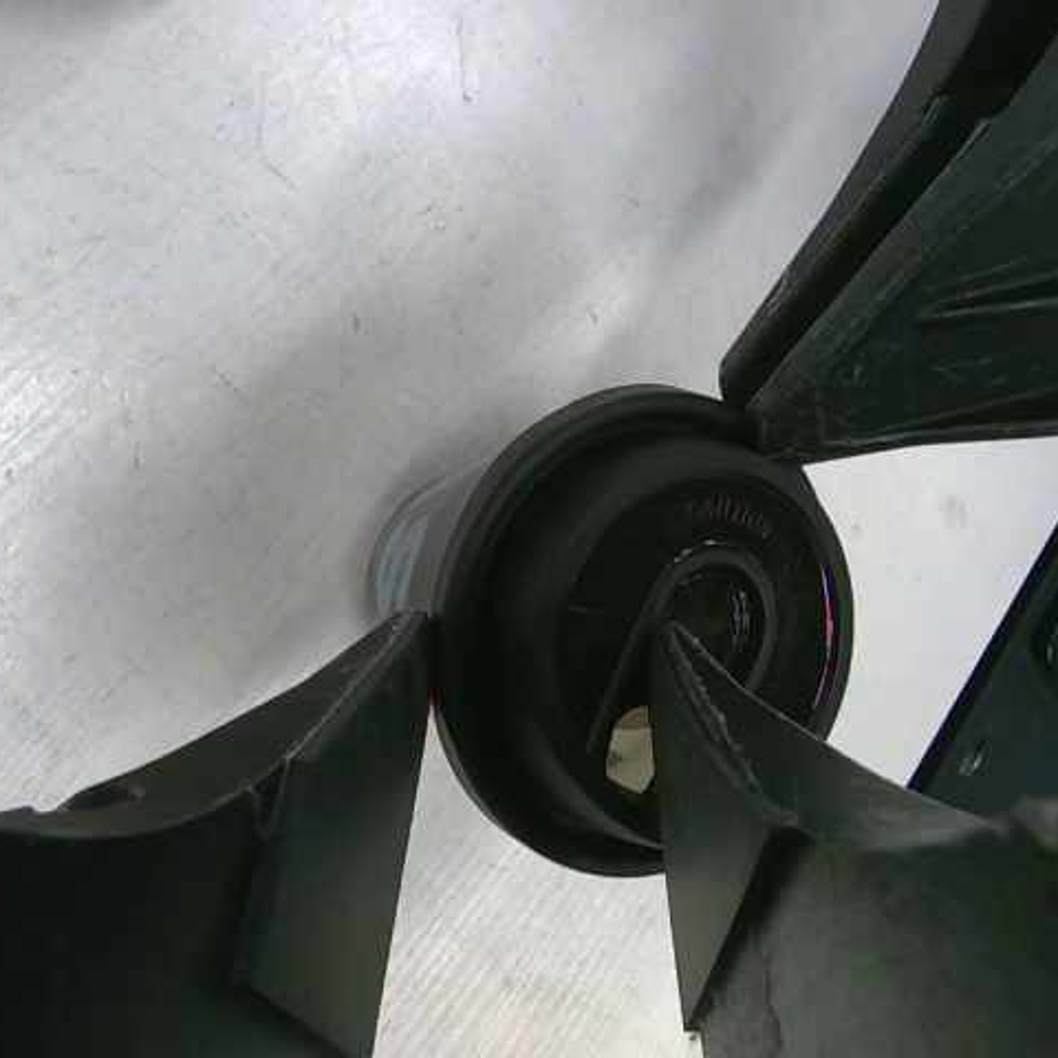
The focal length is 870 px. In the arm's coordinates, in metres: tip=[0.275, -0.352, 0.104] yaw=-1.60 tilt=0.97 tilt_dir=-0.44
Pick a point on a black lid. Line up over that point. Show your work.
Black lid: pixel (549, 530)
Where the gripper would land: (534, 638)
Error right in the image: about -0.004 m
Error up in the image: about 0.018 m
Image right, in the arm's axes = (cos(yaw), sin(yaw)) = (cos(-1.60), sin(-1.60)) = (-0.029, -1.000)
Image up, in the arm's axes = (-sin(yaw), cos(yaw)) = (1.000, -0.029)
Move = error right * image right + error up * image up = -0.004 * (-0.029, -1.000) + 0.018 * (1.000, -0.029) = (0.018, 0.003) m
Target = tip + move = (0.275, -0.352) + (0.018, 0.003) = (0.293, -0.349) m
Distance to move = sqrt(0.018^2 + 0.003^2) = 0.018 m
Lined up before the move (within 0.02 m)? 0.018 < 0.02, so yes
